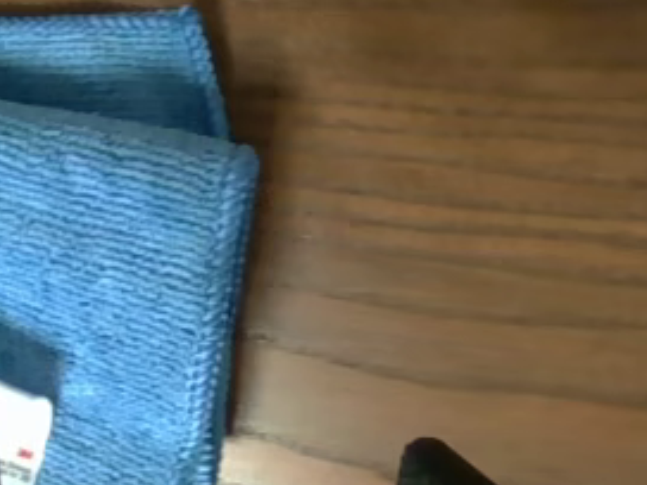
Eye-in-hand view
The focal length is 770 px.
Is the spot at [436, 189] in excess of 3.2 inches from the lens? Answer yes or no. Yes.
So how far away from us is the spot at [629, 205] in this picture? About 6.9 inches.
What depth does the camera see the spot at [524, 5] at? About 6.5 inches.
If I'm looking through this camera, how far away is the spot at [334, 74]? About 6.7 inches.
